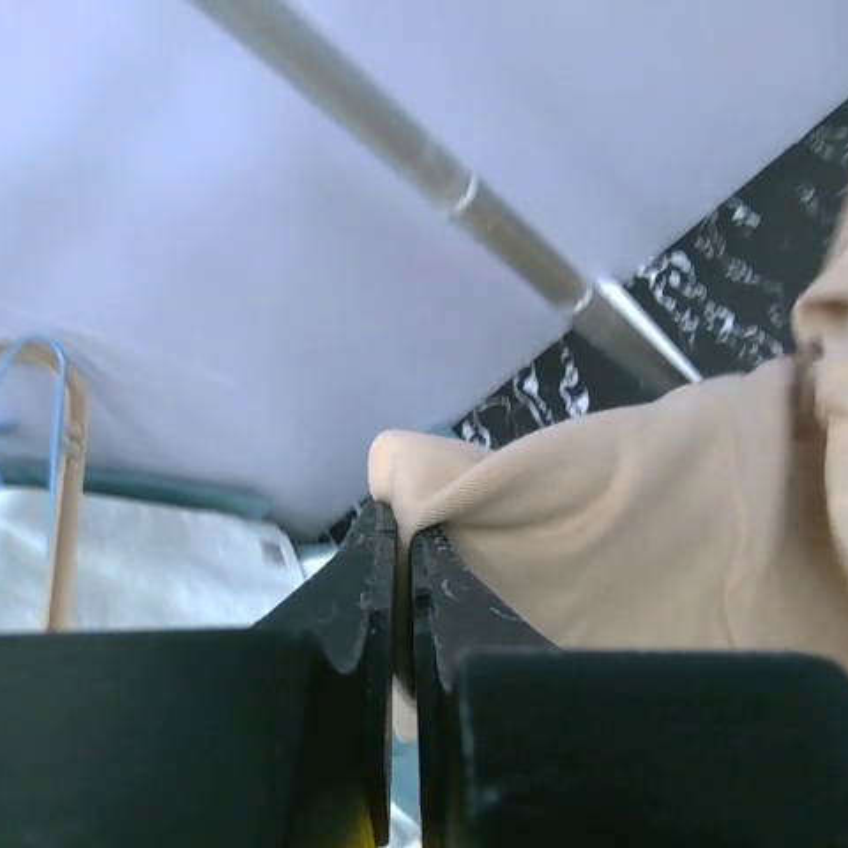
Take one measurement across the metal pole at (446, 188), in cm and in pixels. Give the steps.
True size ~ 1.9 cm
Opposite edges: (434, 203), (465, 167)
Size in the image = sqrt((465 - 434)**2 + (203 - 167)**2) = 48 px
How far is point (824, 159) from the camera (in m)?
0.58
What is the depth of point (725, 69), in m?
0.52
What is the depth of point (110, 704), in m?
0.03
